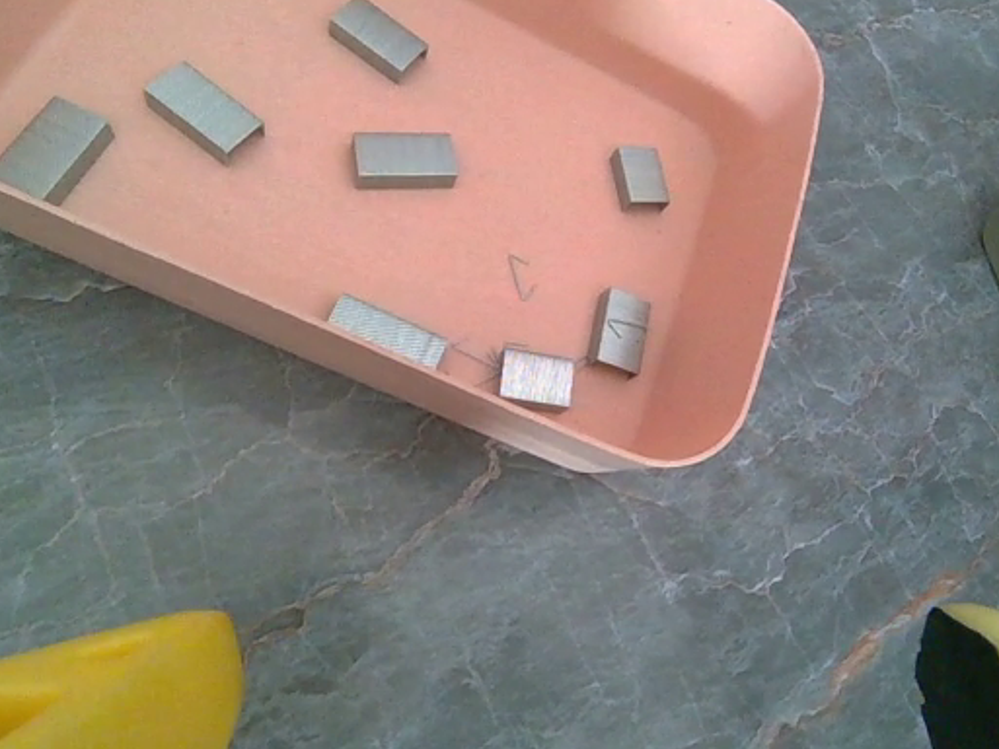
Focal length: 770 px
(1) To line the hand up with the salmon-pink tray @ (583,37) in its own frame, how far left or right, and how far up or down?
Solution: 0.1cm to the right and 6.1cm up
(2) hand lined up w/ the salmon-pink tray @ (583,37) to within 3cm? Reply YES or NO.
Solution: NO
